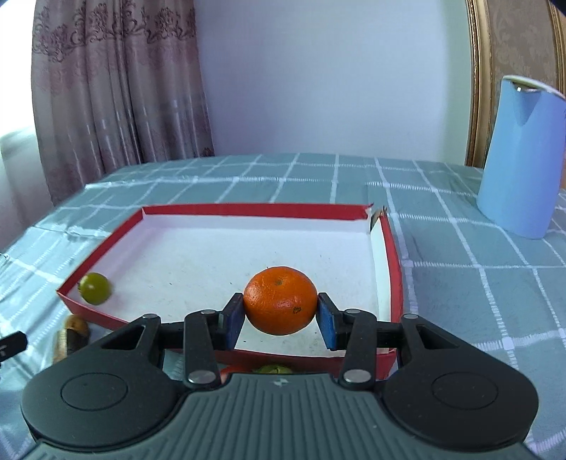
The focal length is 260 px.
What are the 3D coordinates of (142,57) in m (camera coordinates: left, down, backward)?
(0.565, -0.736, -0.798)

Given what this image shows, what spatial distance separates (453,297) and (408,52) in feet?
3.06

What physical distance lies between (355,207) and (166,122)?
1.16 m

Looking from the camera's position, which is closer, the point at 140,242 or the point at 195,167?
the point at 140,242

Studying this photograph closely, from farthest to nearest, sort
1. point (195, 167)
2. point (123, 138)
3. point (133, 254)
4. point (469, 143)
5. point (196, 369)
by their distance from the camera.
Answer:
point (123, 138)
point (469, 143)
point (195, 167)
point (133, 254)
point (196, 369)

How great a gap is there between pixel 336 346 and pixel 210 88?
4.544ft

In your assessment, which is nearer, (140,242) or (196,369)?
(196,369)

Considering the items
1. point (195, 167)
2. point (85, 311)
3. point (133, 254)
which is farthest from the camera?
point (195, 167)

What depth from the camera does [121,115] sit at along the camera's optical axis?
824 millimetres

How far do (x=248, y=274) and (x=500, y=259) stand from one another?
0.30 meters

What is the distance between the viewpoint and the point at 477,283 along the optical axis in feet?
0.70

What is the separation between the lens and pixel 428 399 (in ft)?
0.14

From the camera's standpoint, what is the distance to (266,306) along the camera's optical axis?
12.1 centimetres

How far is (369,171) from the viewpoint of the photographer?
483 mm

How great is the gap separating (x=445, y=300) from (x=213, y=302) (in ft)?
0.70

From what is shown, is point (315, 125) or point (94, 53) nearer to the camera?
point (94, 53)

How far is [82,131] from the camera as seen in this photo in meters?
0.74

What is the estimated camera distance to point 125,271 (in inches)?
10.76

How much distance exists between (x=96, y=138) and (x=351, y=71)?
101.1cm

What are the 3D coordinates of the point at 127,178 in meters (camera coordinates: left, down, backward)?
(0.397, -0.150, -0.600)

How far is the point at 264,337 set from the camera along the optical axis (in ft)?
0.64

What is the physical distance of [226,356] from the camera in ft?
0.51

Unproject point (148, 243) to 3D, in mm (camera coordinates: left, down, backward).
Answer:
(174, 10, -321)
